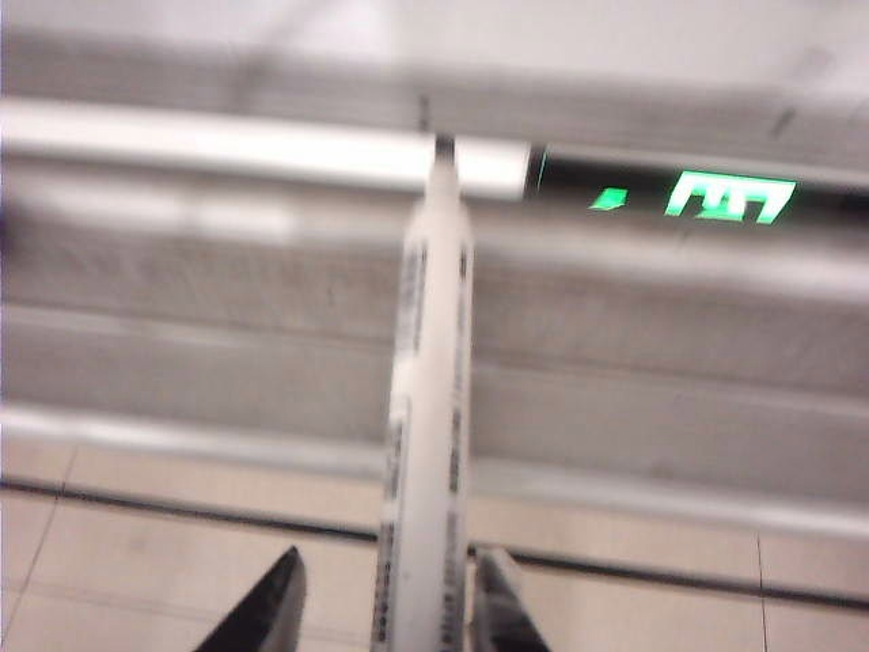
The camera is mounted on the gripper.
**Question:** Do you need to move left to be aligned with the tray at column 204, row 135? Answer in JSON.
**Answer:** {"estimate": true}

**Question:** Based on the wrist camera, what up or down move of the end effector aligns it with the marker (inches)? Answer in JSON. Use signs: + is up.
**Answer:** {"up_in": 0.5}

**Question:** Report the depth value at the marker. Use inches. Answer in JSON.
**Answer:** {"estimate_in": 4.2}

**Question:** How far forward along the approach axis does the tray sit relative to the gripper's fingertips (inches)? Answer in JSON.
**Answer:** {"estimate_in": 3.2}

